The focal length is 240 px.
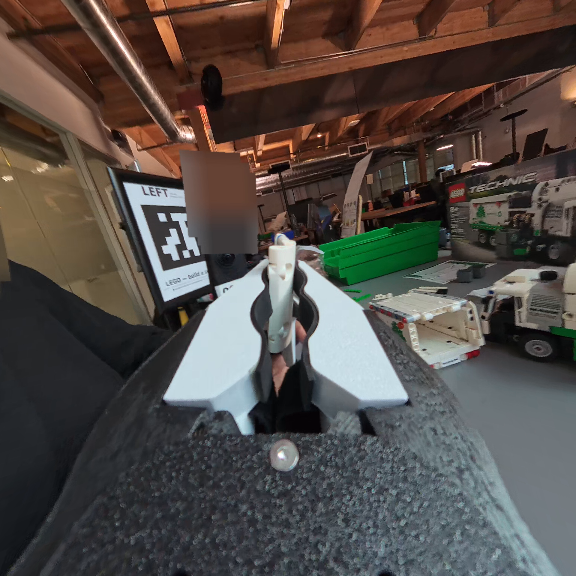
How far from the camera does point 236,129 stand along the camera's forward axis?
12.204 feet

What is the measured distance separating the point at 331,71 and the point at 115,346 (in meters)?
4.85

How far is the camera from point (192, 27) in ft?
9.49

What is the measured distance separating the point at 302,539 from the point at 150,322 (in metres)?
3.66

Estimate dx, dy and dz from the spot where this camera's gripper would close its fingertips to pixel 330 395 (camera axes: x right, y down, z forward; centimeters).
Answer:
(1.3, 4.5, -8.5)

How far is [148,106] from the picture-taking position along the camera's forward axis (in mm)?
2789

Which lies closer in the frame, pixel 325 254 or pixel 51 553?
pixel 51 553

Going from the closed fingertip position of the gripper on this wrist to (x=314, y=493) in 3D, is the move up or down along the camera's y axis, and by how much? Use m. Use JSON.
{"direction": "down", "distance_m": 0.053}

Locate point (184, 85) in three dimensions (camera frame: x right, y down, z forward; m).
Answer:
(-1.463, -2.865, 3.422)

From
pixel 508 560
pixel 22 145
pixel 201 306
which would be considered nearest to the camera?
pixel 508 560

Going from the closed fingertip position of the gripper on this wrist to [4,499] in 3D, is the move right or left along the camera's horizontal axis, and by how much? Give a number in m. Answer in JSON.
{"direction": "left", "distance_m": 0.187}

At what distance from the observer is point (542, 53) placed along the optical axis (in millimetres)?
4168

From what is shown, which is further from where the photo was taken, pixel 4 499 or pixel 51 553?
pixel 4 499

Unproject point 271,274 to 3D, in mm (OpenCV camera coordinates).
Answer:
(-8, -6, 119)

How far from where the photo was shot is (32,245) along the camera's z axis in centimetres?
175.1

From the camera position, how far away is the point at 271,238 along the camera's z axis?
338.2 cm

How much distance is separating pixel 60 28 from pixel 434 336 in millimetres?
3624

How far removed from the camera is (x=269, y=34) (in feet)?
9.96

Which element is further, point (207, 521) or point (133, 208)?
point (133, 208)

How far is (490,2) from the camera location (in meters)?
3.80

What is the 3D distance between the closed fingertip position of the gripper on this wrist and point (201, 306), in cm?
92.8

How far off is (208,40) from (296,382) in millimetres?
4546

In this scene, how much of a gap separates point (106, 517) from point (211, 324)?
0.176 feet

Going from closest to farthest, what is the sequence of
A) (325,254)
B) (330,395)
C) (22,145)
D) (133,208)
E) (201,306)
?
(330,395) → (133,208) → (325,254) → (201,306) → (22,145)

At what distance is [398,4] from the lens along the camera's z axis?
3.36 m

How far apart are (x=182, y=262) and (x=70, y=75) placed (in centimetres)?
397.1

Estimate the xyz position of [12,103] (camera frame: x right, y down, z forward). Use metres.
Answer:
(-2.212, -1.480, 1.940)
